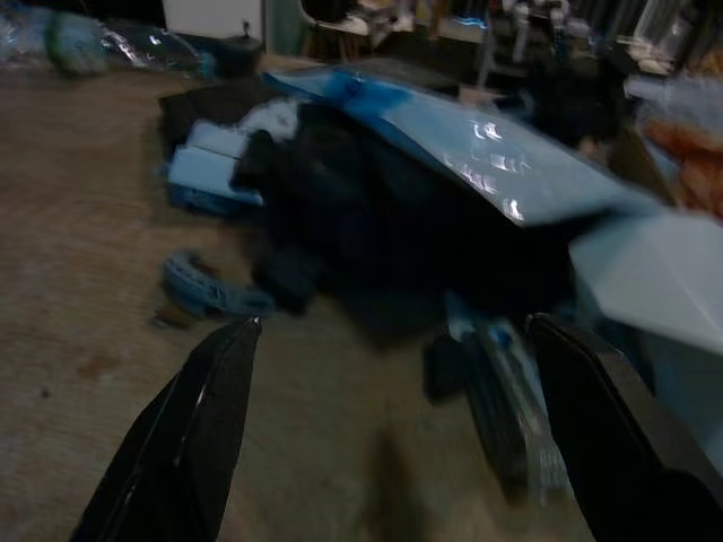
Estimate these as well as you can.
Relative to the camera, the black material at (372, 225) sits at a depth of 22.1 centimetres.
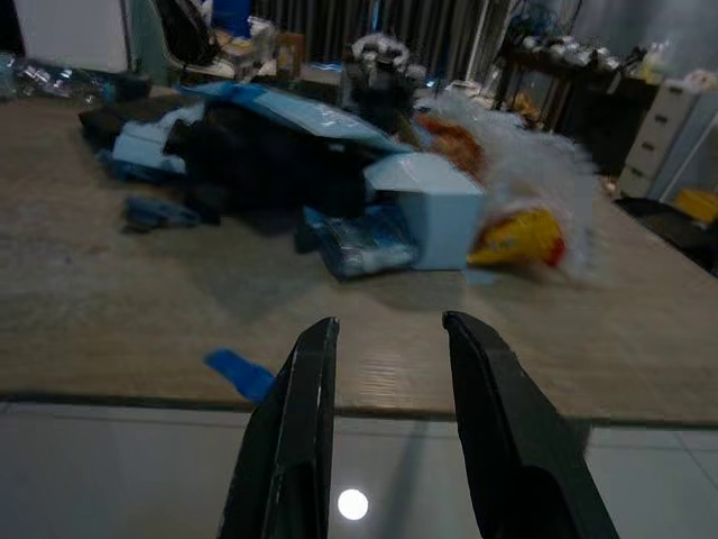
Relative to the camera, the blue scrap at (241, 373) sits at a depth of 24.9 centimetres.
